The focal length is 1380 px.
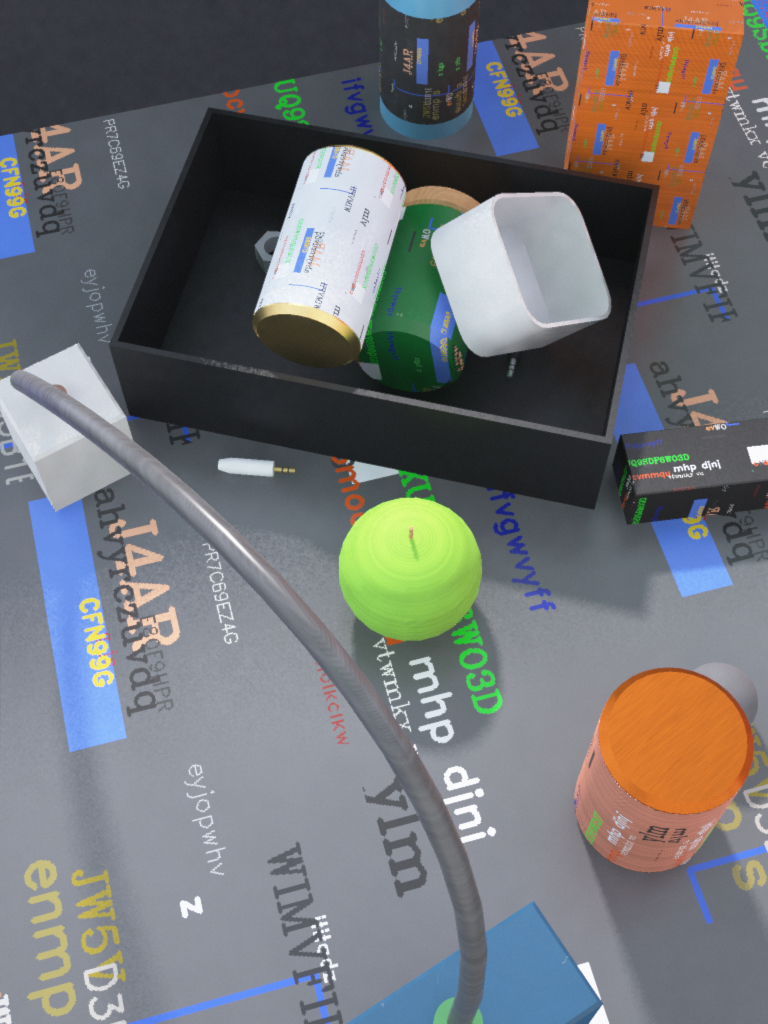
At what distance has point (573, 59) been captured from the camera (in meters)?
1.041

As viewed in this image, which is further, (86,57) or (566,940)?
(86,57)

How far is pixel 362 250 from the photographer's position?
806 mm

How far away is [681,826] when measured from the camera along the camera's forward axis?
66.2 cm

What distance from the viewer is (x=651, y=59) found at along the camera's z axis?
833mm

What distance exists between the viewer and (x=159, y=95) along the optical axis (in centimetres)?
122.7

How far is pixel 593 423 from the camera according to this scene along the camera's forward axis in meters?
0.875

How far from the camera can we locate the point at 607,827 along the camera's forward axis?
70.2 cm

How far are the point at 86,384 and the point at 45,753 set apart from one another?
216mm

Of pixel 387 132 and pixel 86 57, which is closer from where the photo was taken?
pixel 387 132

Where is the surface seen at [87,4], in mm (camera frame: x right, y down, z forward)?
(-242, -414, 1127)

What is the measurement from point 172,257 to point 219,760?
0.329m

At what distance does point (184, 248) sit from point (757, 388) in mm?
385

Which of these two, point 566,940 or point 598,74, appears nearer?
point 566,940

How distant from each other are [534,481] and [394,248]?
170mm

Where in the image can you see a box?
(654,94)

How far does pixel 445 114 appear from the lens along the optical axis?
38.66 inches

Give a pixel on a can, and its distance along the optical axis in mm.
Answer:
[662,768], 651 mm

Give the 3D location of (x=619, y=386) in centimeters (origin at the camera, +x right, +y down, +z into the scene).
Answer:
(13.7, -7.3, 80.2)
